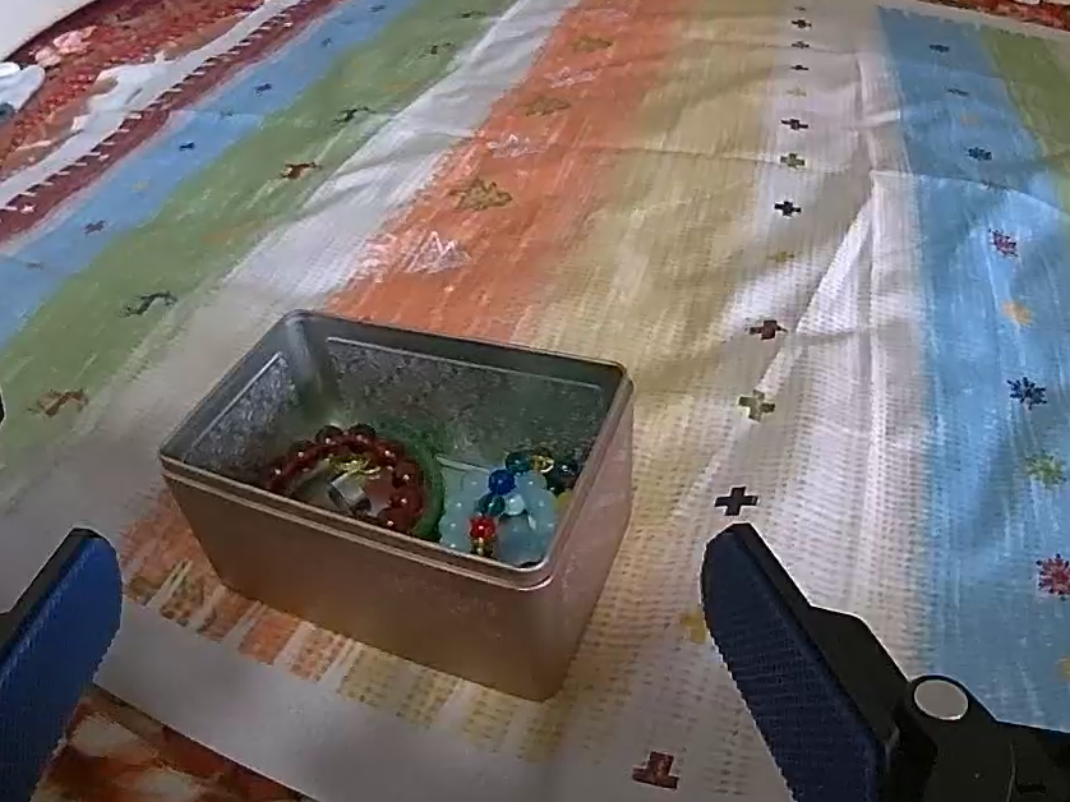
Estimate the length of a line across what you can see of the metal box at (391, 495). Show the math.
Real span ≈ 11.4 cm
Endpoints: (345, 635), (444, 336)
Span in the image = √((444 − 345)² + (635 − 336)²) = 315 px
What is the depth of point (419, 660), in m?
0.251
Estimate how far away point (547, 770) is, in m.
0.212
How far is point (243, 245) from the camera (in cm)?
48.4
